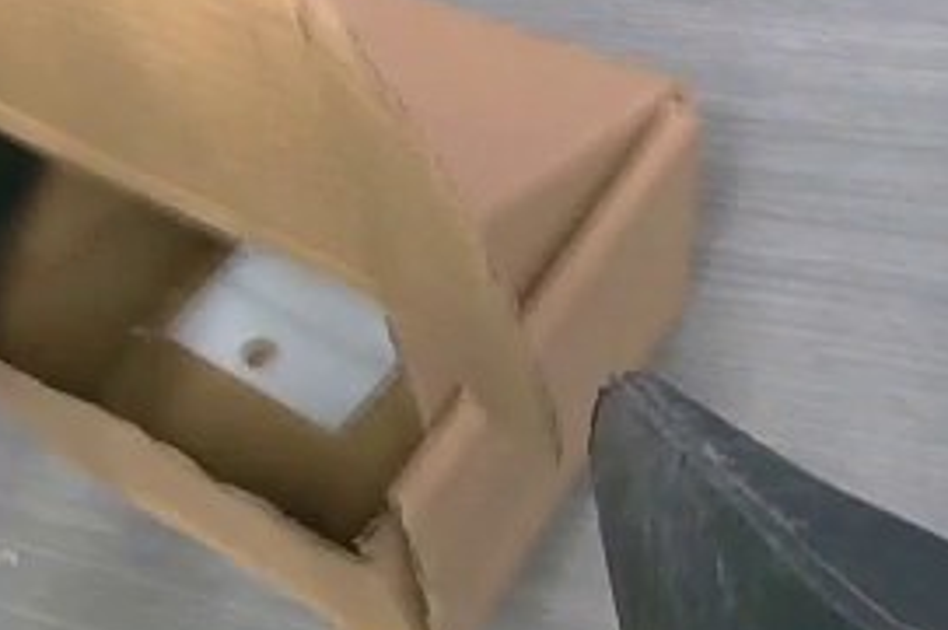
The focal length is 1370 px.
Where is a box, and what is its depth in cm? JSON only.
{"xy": [285, 134], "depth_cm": 17.7}
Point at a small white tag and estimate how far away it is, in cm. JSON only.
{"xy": [271, 320], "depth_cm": 30.7}
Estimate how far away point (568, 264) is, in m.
0.249
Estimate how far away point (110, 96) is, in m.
0.200
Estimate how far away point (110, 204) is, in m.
0.284
